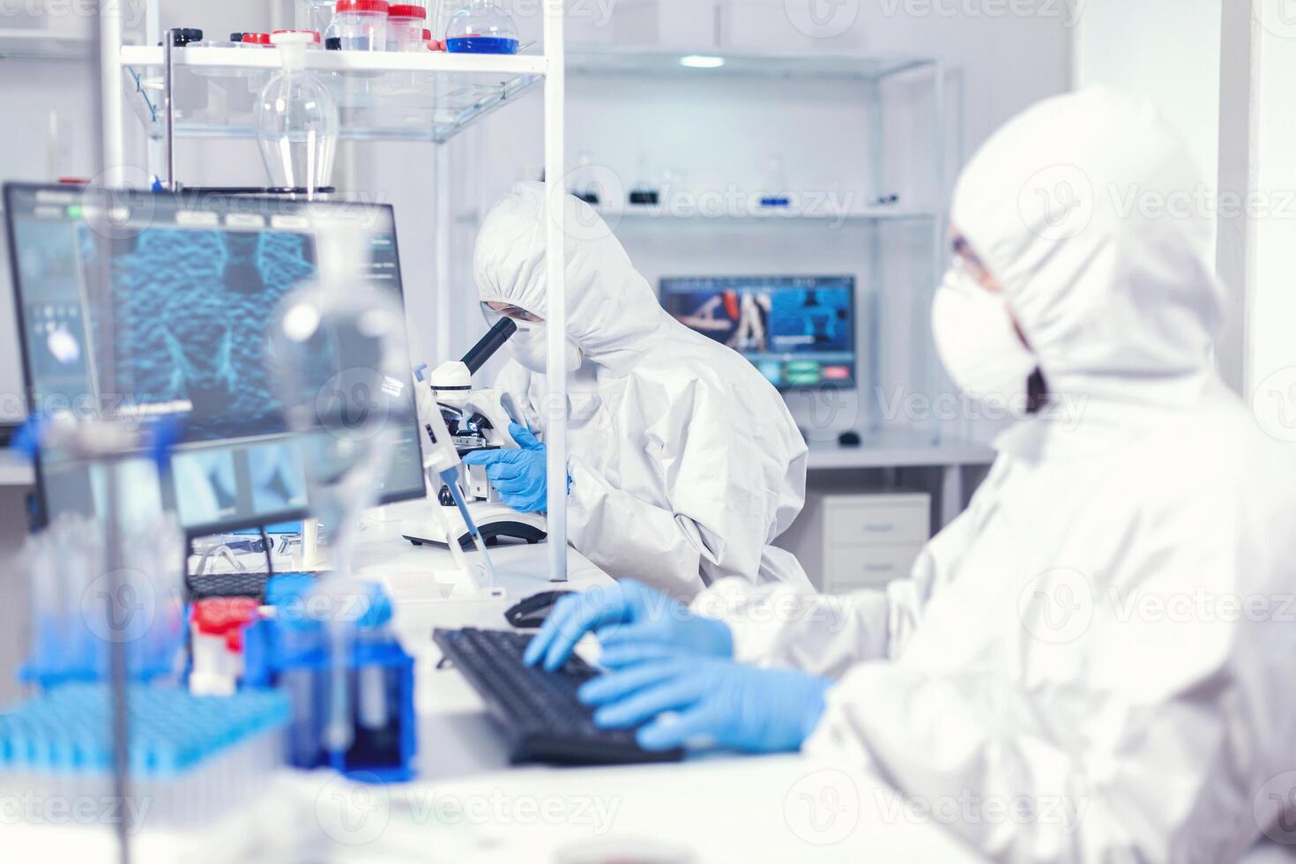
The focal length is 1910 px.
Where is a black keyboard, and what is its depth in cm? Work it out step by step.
Position in the image: (538, 703)
Opposite edges: (437, 629), (678, 759)
Span in the image = sqrt((678 - 437)**2 + (759 - 629)**2) = 274 px
Physical span ~ 24.2 cm
Depth = focal length * physical span / span in the image = 1910 * 24.2 / 274 = 168.7 cm
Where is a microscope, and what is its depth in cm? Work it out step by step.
Position in the image: (471, 436)
Opposite edges: (471, 546), (473, 346)
Span in the image = sqrt((473 - 471)**2 + (546 - 346)**2) = 200 px
Physical span ~ 28.7 cm
Depth = focal length * physical span / span in the image = 1910 * 28.7 / 200 = 274.1 cm
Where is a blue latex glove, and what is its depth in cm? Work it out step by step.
Position in the image: (709, 703)
Opposite edges: (579, 695), (821, 710)
Span in the image = sqrt((821 - 579)**2 + (710 - 695)**2) = 242 px
Physical span ~ 21.3 cm
Depth = focal length * physical span / span in the image = 1910 * 21.3 / 242 = 168.1 cm
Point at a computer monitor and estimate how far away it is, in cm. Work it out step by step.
Position in the image: (775, 323)
Opposite edges: (661, 289), (852, 346)
Span in the image = sqrt((852 - 661)**2 + (346 - 289)**2) = 199 px
Physical span ~ 46.9 cm
Depth = focal length * physical span / span in the image = 1910 * 46.9 / 199 = 450.1 cm
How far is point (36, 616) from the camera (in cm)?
159.7
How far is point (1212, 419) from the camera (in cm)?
173.5
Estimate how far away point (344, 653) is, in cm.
156.6
